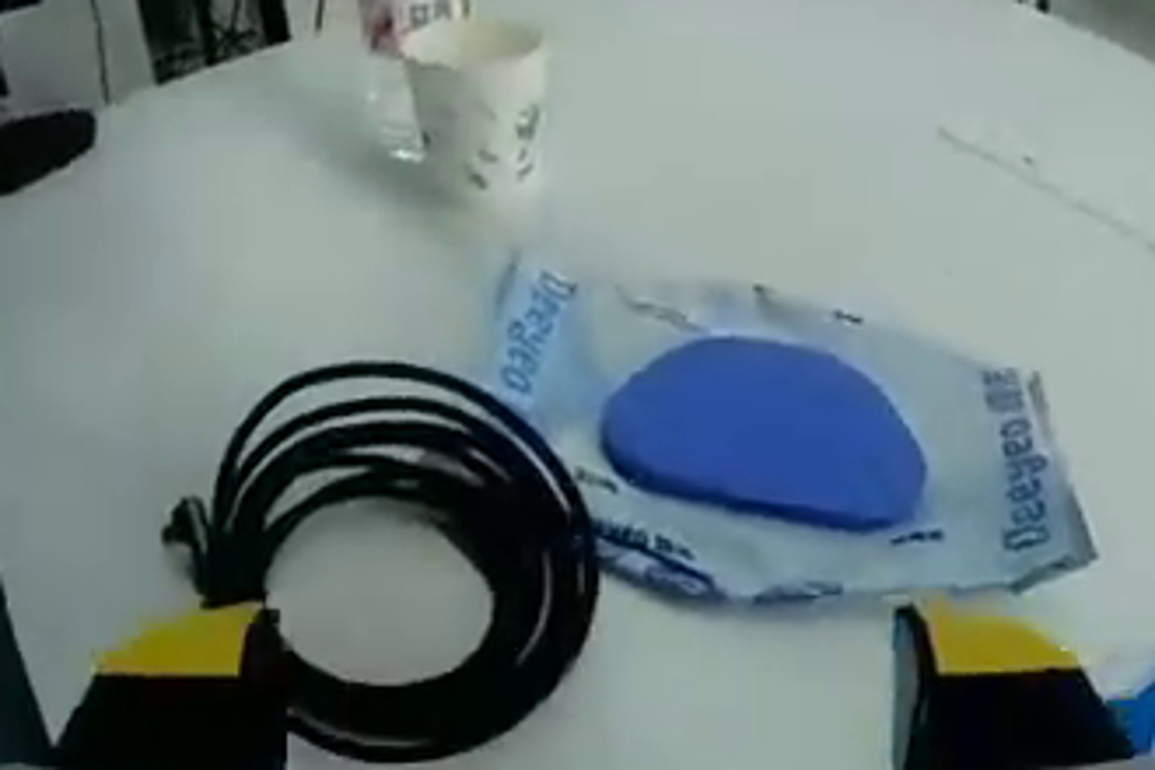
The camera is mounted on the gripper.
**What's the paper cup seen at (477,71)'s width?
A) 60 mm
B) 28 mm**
A

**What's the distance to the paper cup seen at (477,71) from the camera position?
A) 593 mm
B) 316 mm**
B

